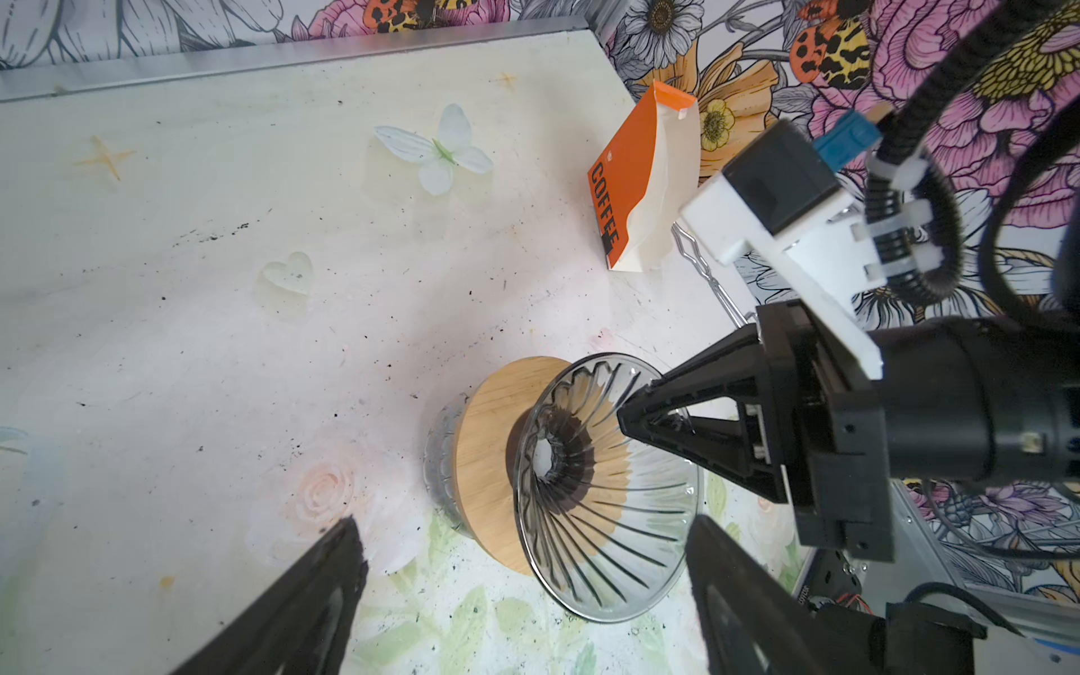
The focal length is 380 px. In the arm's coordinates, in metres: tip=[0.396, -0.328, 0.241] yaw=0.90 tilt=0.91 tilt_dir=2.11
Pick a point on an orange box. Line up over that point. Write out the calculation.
Orange box: at (643, 174)
Going straight down, the gripper lands at: (399, 503)
Offset right in the image ≈ 0.191 m
Offset up in the image ≈ 0.278 m
Image right, in the arm's axes = (cos(yaw), sin(yaw)) = (cos(0.90), sin(0.90)) = (0.622, 0.783)
Image up, in the arm's axes = (-sin(yaw), cos(yaw)) = (-0.783, 0.622)
Move = offset right × image right + offset up × image up = 0.191 × (0.622, 0.783) + 0.278 × (-0.783, 0.622) = (-0.099, 0.322) m
Target = tip + move = (0.396, -0.328) + (-0.099, 0.322) = (0.297, -0.006) m
Length of the move = √((-0.099)² + 0.322²) = 0.337 m
Already lined up (within 0.02 m)? 0.337 ≥ 0.02, so no
